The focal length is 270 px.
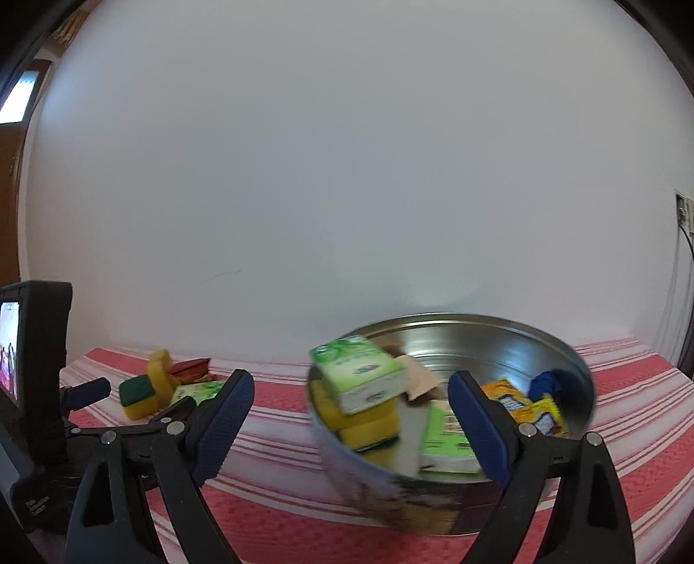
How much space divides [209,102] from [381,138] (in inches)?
10.20

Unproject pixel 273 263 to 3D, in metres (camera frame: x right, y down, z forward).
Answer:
(-0.100, -0.047, 0.352)

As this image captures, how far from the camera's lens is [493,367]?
0.900 ft

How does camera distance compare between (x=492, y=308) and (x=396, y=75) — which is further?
(x=492, y=308)

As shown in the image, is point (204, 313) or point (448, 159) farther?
point (204, 313)

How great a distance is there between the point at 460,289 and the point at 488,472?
0.29m

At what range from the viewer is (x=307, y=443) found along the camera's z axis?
0.21m

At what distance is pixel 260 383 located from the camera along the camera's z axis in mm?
318

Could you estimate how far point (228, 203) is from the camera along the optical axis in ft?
1.09

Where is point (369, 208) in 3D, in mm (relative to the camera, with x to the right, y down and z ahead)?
(28, -109, 308)

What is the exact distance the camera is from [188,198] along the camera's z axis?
1.106 ft

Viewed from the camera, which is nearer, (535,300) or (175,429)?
(175,429)

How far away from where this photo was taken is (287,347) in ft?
1.27

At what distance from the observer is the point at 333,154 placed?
0.945ft

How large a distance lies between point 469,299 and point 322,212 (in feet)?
0.72

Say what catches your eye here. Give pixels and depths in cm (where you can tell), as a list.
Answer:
- green box [360, 378]
- green pack [447, 443]
- round metal tin [477, 343]: 29.2 cm

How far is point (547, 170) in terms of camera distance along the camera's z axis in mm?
240

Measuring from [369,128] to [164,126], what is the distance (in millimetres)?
338
